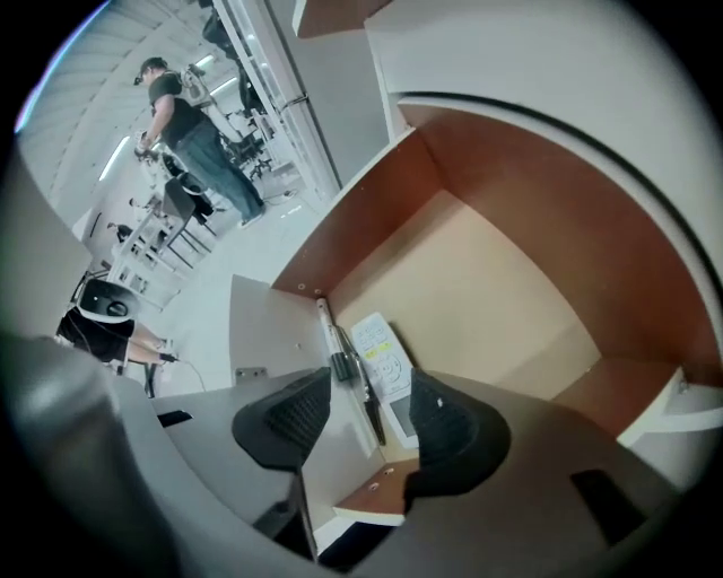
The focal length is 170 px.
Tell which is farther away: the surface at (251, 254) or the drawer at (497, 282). The surface at (251, 254).
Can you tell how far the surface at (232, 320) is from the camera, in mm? 149 millimeters.
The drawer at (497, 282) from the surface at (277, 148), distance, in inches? 90.4 inches.
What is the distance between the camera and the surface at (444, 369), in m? 0.157 meters.
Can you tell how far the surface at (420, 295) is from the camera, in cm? 19.0 centimeters.
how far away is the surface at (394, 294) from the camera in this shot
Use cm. 20.9 centimeters.
